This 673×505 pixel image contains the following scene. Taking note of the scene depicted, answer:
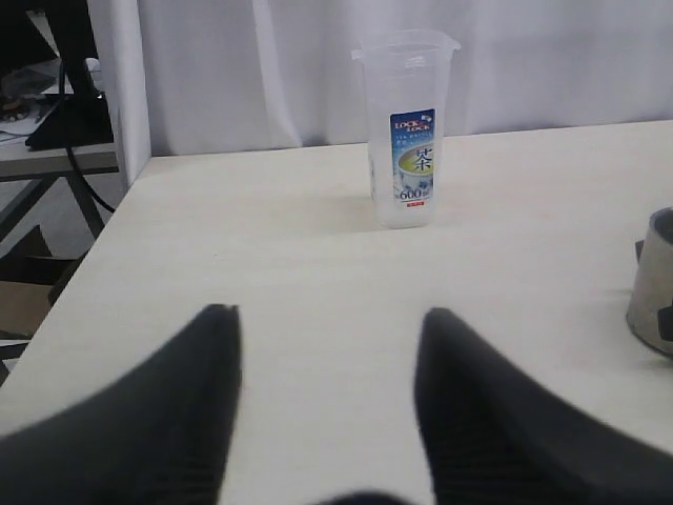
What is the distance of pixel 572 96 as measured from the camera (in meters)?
0.66

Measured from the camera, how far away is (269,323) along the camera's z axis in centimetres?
40.2

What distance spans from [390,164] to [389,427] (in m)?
0.23

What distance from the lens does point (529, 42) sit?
623 mm

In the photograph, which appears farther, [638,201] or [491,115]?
[491,115]

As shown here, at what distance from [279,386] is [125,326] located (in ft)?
0.48

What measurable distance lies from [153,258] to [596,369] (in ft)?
1.24

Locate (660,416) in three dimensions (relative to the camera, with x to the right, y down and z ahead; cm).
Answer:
(19.4, 11.1, 31.0)

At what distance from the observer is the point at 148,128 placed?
2.177ft

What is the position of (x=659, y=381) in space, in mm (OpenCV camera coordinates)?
(206, 96, 331)

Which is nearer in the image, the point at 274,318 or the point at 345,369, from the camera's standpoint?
the point at 345,369

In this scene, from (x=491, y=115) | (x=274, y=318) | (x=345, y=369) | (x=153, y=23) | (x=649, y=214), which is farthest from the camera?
(x=491, y=115)

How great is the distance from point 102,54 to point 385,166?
0.36 m

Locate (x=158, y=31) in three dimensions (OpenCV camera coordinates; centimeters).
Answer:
(-20.1, -22.6, 59.6)

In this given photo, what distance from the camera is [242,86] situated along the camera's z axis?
0.63 m

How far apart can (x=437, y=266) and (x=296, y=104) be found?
1.014 ft

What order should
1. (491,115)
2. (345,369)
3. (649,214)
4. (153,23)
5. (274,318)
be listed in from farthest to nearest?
1. (491,115)
2. (153,23)
3. (649,214)
4. (274,318)
5. (345,369)

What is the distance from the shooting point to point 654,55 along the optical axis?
0.64m

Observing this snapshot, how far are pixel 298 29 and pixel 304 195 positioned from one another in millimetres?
192

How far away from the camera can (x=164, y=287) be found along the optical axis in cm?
45.0

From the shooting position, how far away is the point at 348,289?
429 mm

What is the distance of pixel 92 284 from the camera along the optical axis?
0.46m

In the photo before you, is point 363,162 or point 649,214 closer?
point 649,214
